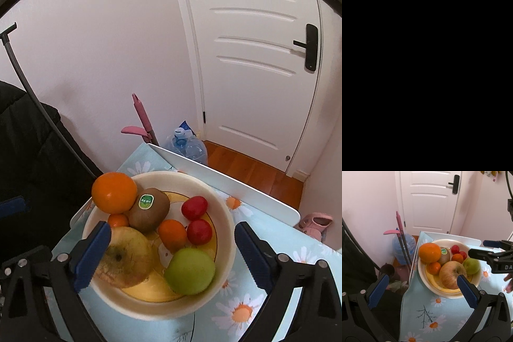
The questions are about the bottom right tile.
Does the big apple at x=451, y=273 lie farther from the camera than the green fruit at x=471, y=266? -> no
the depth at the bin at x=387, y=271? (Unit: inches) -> 31.2 inches
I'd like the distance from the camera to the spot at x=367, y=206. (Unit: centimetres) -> 40.2 centimetres
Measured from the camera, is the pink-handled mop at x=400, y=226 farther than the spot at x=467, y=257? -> yes
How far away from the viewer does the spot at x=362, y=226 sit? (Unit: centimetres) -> 41.6 centimetres
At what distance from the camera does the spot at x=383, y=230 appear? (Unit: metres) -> 0.745 metres
